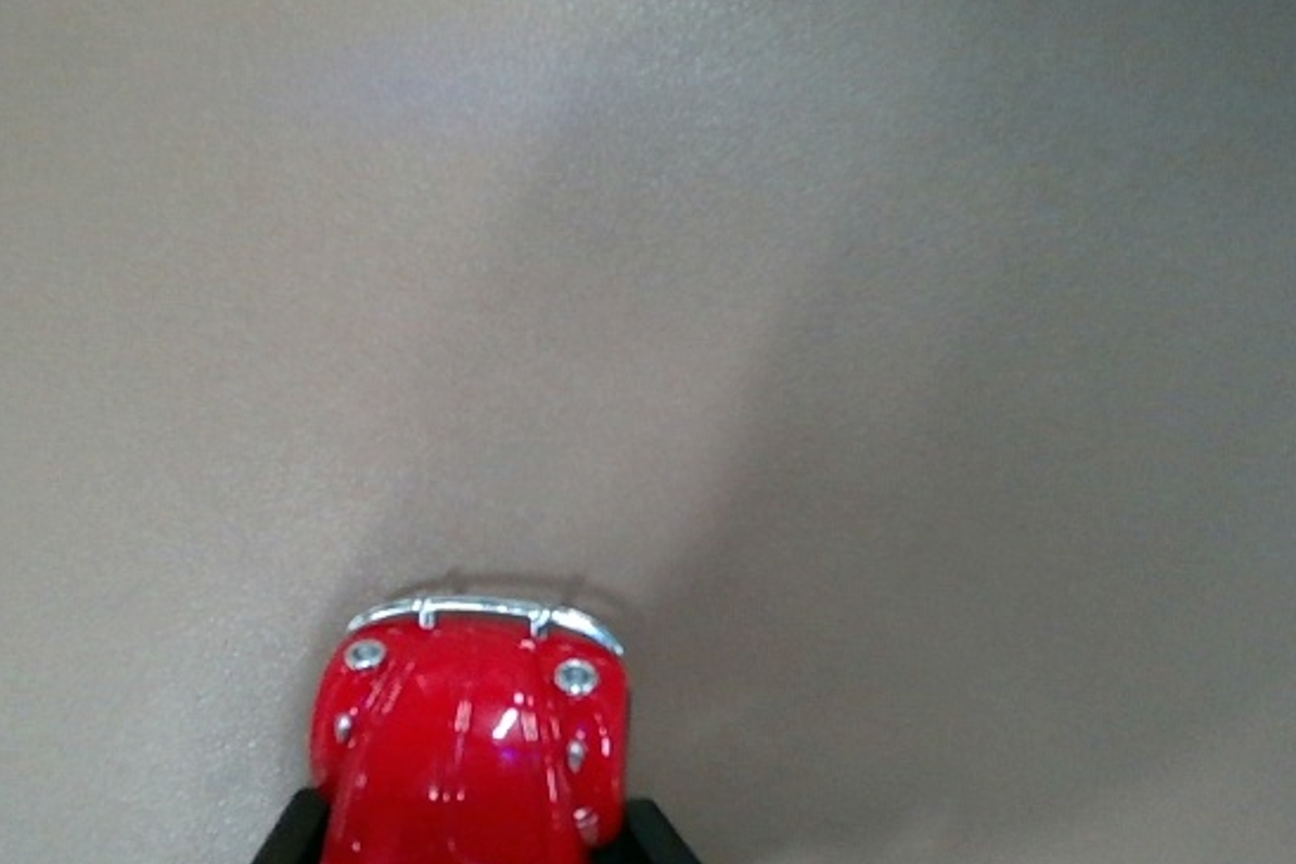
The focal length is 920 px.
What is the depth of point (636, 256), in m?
0.146
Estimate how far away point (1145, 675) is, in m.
0.143
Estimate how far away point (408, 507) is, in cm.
15.2
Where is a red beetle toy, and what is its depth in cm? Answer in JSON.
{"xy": [470, 713], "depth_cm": 12.5}
